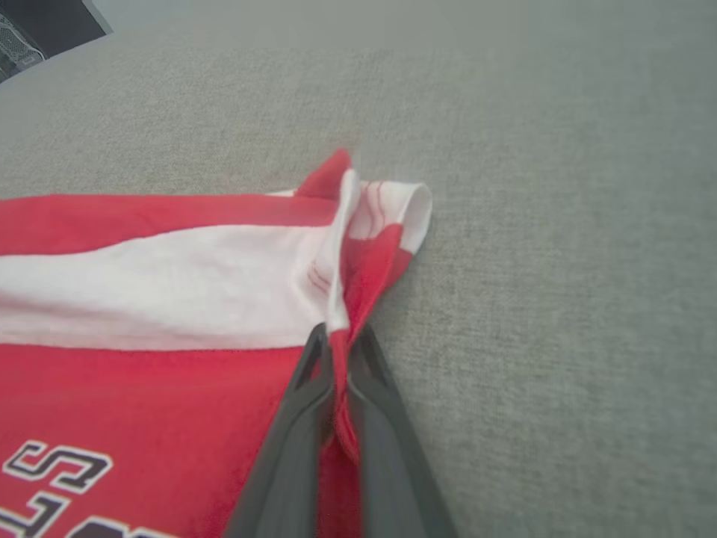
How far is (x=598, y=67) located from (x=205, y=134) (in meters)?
0.15

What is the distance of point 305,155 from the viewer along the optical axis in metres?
0.14

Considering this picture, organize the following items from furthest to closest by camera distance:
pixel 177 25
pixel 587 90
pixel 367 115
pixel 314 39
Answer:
pixel 177 25 > pixel 314 39 > pixel 367 115 > pixel 587 90

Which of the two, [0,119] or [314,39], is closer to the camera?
[314,39]

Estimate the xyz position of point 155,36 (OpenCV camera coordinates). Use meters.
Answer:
(-0.160, -0.182, 0.290)

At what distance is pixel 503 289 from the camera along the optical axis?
9.2cm

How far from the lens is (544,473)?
0.235 feet

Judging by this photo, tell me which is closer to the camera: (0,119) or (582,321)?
(582,321)

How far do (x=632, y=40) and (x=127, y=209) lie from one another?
0.18 metres

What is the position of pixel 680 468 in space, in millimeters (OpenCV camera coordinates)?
(60, 37, 67)

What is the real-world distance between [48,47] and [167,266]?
67.20 inches

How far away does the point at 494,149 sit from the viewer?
11.6 centimetres

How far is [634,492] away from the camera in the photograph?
67mm

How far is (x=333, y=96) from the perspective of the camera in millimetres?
156

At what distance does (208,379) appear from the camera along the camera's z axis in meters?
0.10

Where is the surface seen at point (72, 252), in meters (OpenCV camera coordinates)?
(-0.104, -0.006, 0.127)

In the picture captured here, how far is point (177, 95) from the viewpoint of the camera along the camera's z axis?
0.664 ft

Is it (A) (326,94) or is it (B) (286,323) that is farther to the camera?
(A) (326,94)

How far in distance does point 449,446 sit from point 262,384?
0.159 ft

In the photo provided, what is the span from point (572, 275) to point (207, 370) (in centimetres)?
9.8

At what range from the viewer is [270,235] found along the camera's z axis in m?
0.11

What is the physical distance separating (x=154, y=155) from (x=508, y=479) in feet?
0.62

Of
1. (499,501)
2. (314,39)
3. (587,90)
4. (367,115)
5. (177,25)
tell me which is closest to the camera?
(499,501)
